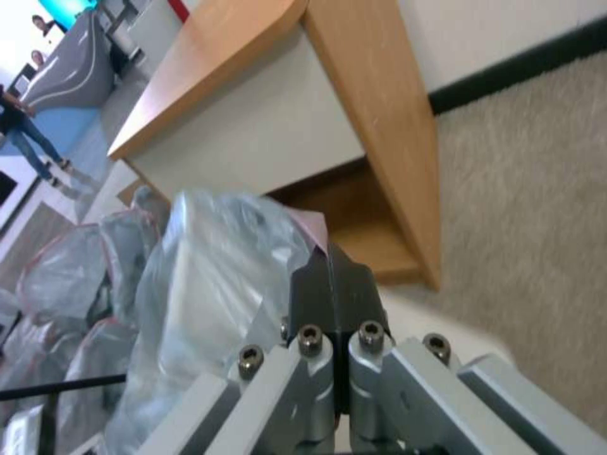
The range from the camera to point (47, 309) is 99.6 cm.
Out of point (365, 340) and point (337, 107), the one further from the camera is point (337, 107).
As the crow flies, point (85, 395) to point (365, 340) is 100.9 cm.
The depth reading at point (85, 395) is 82.6 cm.
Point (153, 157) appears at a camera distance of 48.0 cm.
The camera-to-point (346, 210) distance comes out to 68.1 cm.
